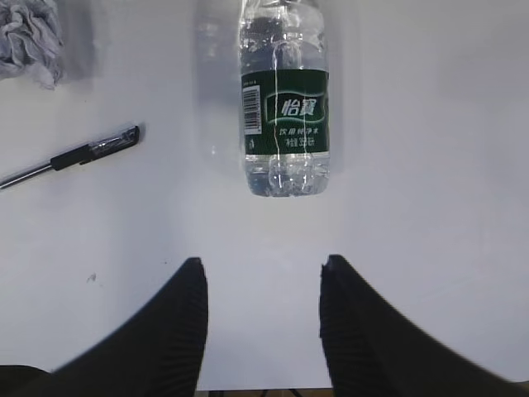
tool tip to the bottle near 285,99 (m)	0.159
fingers to the pen near 78,156 forward along the gripper's axis (m)	0.189
end-effector offset to the paper ball near 29,37 (m)	0.150 left, 0.049 up, 0.189 forward
